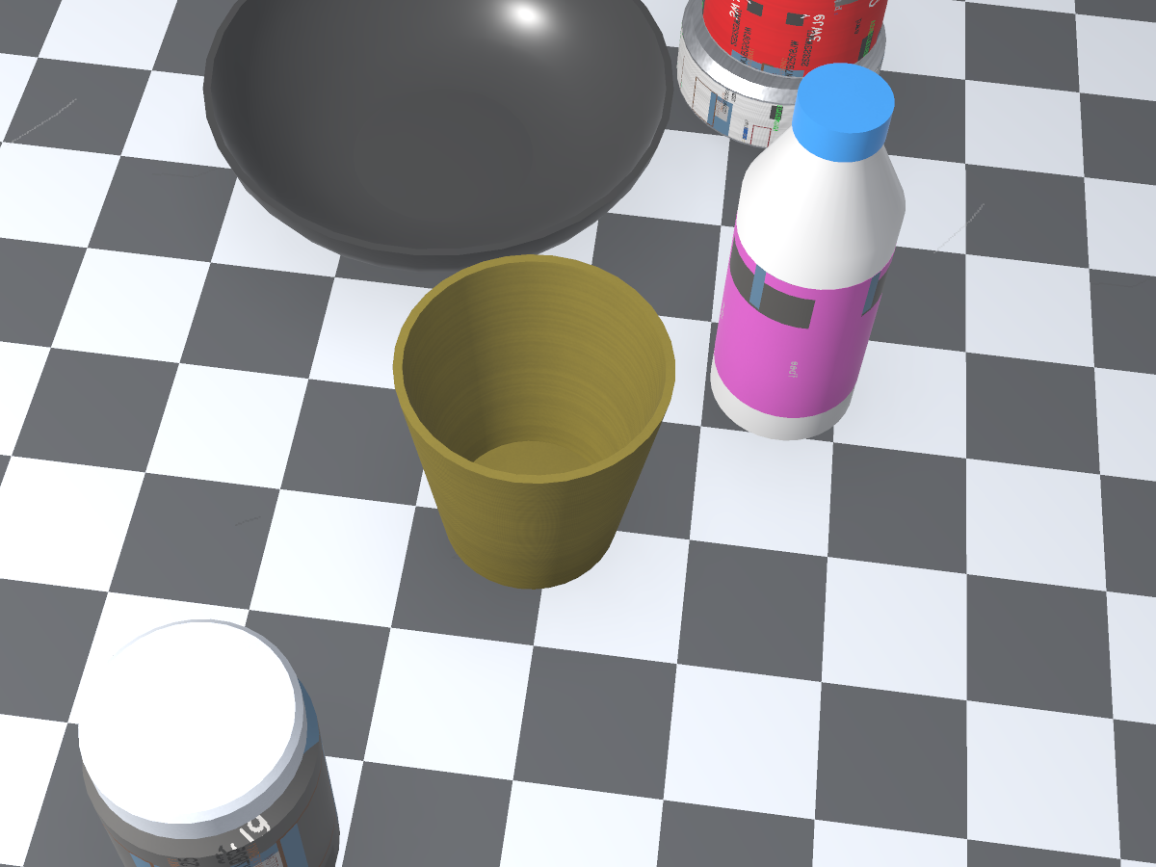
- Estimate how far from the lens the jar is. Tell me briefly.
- 46 cm.
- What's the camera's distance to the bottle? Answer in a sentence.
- It's 56 cm away.
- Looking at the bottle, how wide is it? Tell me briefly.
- Just about 5 cm.
